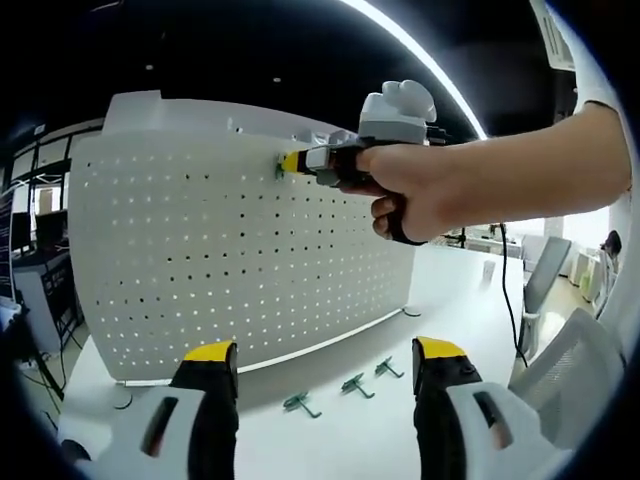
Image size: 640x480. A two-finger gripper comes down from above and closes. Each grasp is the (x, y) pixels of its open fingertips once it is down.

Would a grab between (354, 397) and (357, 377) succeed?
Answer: No

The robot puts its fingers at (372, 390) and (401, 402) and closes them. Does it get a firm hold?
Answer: No

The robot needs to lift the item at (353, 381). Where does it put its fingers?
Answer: [[346, 379], [366, 395]]

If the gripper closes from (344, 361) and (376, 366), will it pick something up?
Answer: No

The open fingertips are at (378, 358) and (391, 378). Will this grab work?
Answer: Yes

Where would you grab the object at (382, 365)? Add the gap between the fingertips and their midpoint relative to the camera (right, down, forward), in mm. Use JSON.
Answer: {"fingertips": [[366, 374], [397, 359]], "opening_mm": 75, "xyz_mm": [107, 217, 319]}

